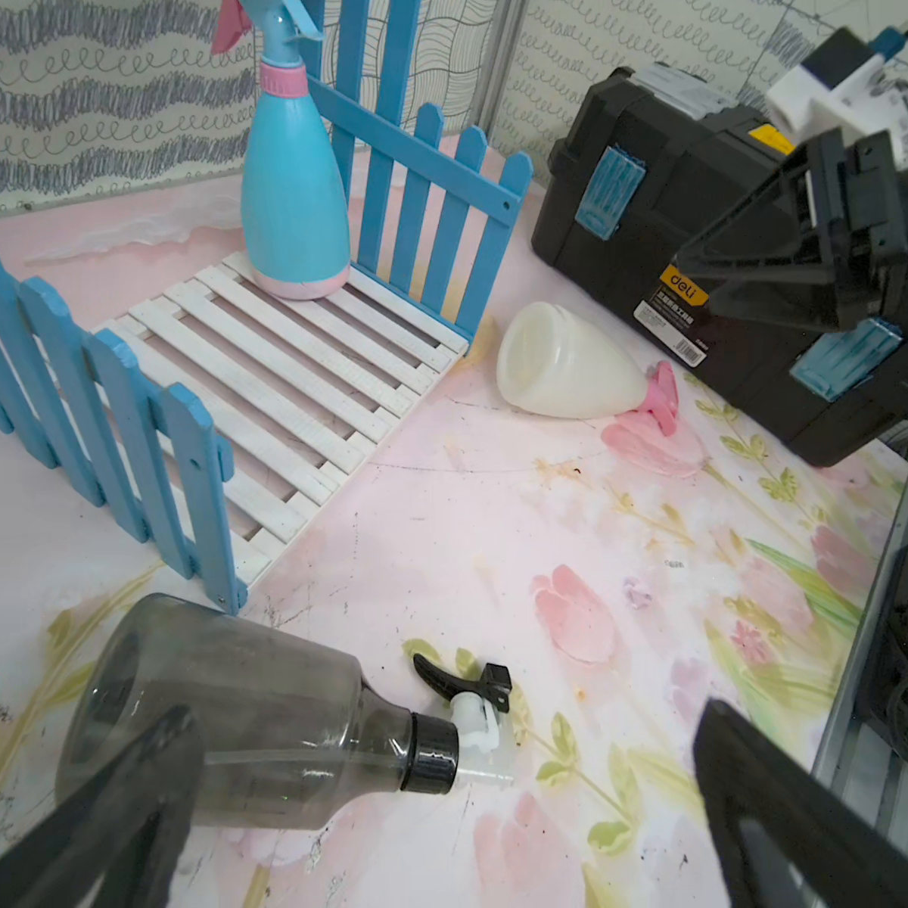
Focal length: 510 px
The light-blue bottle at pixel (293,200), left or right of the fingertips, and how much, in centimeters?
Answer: 11.0 to the left
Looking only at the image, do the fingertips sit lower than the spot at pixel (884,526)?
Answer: yes
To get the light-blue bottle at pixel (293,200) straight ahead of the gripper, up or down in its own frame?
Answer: up
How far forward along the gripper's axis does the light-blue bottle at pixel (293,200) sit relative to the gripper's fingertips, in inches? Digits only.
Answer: 13.2
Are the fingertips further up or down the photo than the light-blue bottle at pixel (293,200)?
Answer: down
